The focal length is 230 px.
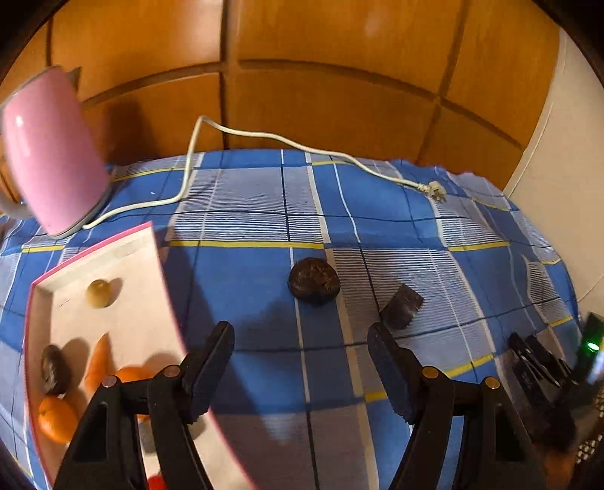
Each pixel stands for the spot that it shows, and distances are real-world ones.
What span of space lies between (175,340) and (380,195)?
300mm

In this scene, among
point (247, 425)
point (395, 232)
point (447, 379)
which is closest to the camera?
point (447, 379)

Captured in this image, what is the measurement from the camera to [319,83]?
29.2 centimetres

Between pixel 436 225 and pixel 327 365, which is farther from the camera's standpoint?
pixel 436 225

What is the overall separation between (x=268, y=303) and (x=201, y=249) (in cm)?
9.1

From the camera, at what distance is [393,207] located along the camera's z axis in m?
0.296

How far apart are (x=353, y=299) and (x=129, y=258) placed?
23.0 cm

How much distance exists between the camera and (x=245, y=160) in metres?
0.332

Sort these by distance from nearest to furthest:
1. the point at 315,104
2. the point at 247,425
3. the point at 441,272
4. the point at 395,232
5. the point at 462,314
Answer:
the point at 247,425, the point at 462,314, the point at 441,272, the point at 395,232, the point at 315,104

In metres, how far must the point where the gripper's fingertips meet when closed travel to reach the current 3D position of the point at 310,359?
0.059

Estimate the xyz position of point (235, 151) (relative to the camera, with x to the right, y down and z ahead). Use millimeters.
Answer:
(-107, -184, 343)

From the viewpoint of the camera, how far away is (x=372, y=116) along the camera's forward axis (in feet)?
1.122

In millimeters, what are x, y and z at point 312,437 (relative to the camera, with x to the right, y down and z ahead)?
(9, 125, 131)

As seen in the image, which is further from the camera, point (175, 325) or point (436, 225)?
point (436, 225)

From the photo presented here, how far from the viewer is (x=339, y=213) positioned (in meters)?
0.281

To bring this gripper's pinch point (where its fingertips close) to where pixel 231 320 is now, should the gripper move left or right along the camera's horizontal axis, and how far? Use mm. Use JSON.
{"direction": "left", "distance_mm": 56}

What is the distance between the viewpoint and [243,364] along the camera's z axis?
0.527 feet

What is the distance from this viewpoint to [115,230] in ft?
0.722

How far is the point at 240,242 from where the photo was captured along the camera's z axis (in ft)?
0.767

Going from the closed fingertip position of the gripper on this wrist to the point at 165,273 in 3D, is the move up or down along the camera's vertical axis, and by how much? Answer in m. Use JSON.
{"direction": "up", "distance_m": 0.024}

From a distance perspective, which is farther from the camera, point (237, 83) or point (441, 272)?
point (237, 83)

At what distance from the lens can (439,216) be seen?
28.3cm

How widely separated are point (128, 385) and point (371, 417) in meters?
0.162

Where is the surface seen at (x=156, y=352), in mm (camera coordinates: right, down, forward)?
(-113, 71, 147)

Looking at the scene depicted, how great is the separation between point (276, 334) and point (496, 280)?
314 mm

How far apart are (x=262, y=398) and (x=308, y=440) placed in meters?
0.046

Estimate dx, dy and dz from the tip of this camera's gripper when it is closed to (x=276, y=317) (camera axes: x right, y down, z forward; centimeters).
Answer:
(-2.0, 1.2, 5.9)
